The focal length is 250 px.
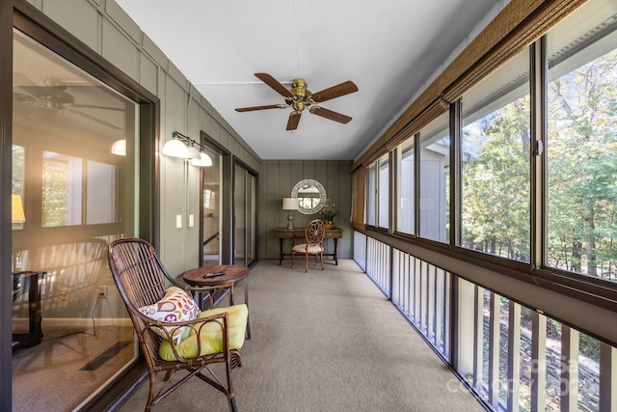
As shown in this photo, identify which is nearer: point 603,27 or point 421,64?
point 603,27

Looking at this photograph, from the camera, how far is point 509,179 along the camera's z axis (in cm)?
137

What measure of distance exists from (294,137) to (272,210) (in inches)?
90.2

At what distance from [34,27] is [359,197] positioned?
443 centimetres

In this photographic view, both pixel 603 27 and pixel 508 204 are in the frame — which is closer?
pixel 603 27

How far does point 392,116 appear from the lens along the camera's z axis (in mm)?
3125

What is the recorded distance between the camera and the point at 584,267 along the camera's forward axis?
3.20ft

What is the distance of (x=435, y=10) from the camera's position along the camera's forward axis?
57.4 inches

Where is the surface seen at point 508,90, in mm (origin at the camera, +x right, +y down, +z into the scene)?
(1133, -655, 1398)

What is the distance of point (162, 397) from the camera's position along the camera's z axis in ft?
4.28

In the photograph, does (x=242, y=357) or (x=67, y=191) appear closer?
(x=67, y=191)

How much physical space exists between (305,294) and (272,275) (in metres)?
1.16

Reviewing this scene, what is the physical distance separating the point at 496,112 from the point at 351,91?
1.00m

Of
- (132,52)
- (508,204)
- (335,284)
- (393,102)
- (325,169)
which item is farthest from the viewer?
(325,169)

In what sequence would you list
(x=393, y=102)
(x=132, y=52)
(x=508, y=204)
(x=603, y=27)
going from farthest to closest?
1. (x=393, y=102)
2. (x=132, y=52)
3. (x=508, y=204)
4. (x=603, y=27)

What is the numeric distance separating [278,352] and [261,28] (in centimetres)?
246

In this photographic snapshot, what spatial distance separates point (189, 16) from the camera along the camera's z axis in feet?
5.12

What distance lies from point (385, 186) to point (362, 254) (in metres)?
1.91

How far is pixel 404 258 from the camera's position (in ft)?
9.85

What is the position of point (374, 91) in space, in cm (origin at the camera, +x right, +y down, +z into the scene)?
(66, -115, 248)

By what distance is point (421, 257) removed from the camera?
7.37ft

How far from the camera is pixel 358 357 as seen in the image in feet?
6.61

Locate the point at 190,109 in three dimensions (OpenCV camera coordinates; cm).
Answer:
(-117, -95, 245)
